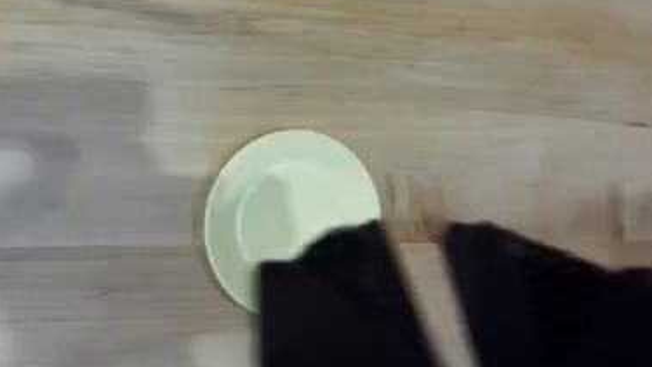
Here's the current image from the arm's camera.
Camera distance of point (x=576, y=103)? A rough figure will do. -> 49 cm
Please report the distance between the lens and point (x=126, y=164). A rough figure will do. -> 34 cm
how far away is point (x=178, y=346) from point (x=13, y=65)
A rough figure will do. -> 18 cm
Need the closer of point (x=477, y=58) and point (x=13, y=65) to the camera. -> point (x=13, y=65)
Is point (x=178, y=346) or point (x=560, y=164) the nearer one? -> point (x=178, y=346)
